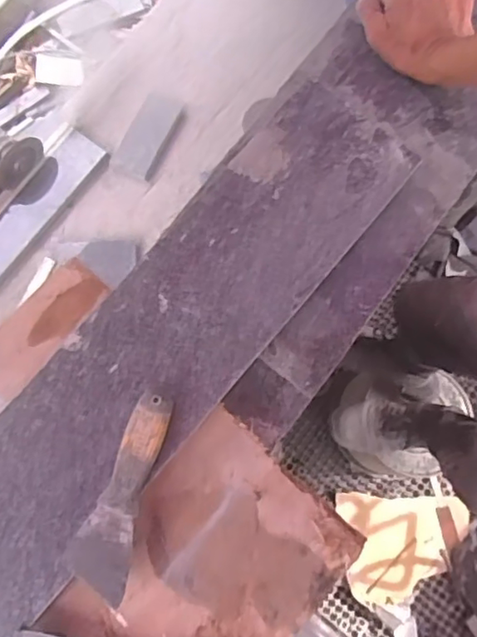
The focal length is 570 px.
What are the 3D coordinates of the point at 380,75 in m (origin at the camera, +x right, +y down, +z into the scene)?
(0.156, -0.269, 0.613)

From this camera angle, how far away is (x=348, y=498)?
1.69 metres

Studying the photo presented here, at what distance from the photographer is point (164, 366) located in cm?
53.2

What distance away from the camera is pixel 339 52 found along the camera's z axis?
2.025 ft

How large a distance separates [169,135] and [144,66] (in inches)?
5.58

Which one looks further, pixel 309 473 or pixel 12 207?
pixel 309 473

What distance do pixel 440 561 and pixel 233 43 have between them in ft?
4.76

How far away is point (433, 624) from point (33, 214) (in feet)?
4.84

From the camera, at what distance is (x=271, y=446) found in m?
0.55

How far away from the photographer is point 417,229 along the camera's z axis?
58.4 centimetres

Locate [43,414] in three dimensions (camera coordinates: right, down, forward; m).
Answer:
(-0.176, 0.085, 0.530)

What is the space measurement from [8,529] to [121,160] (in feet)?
2.40

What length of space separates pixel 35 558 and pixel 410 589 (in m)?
1.40

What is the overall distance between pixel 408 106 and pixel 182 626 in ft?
1.82

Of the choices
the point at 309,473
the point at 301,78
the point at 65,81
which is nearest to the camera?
the point at 301,78

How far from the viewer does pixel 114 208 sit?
106.1 cm

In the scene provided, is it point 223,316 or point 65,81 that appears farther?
point 65,81

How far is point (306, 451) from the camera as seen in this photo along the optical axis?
1.72 metres

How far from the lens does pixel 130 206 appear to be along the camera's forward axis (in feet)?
3.48

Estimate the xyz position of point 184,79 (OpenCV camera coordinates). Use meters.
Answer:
(-0.106, -0.468, 1.093)

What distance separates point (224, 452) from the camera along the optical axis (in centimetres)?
54.3

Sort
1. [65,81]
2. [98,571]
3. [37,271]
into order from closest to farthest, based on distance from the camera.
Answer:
[98,571] → [37,271] → [65,81]

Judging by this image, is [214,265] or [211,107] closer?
[214,265]
